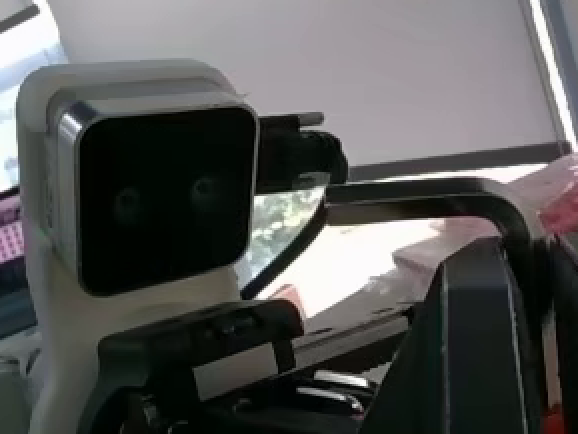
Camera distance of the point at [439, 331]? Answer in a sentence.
The depth is 0.072 m.
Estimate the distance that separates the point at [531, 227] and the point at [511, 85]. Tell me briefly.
Roughly 0.925 m in a straight line.
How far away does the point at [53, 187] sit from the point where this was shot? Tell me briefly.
0.171 m.
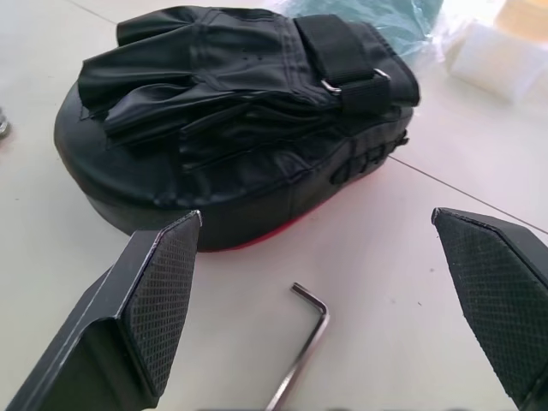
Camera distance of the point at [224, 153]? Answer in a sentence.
The depth is 0.182 m.
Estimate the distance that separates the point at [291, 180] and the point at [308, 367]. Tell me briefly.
Roughly 0.096 m in a straight line.
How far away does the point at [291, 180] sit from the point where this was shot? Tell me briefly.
0.182 m.
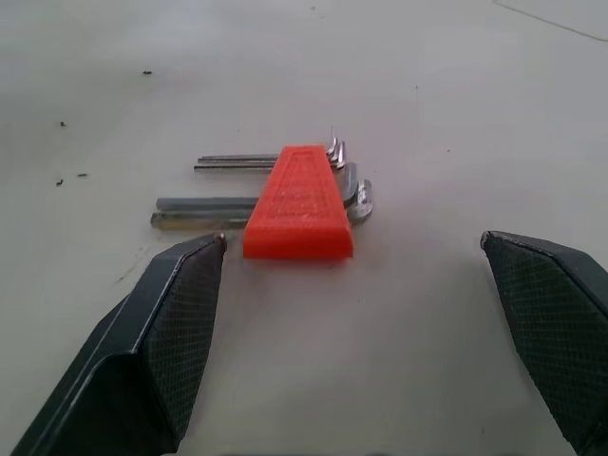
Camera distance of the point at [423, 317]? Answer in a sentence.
The depth is 0.092 m.
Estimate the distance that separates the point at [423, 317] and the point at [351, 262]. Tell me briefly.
Roughly 0.023 m in a straight line.
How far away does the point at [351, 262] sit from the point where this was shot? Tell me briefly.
0.104 m.
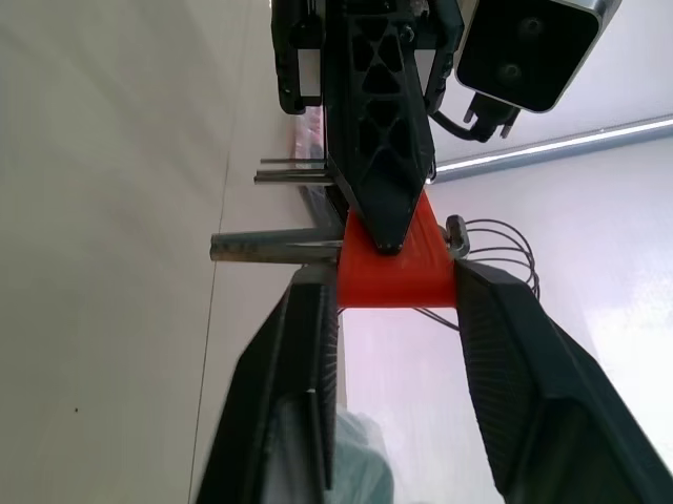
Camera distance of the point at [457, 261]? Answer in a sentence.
The depth is 0.093 m.
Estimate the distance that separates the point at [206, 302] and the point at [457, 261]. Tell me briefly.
Roughly 0.234 m in a straight line.
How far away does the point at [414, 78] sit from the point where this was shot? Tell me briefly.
0.108 m.
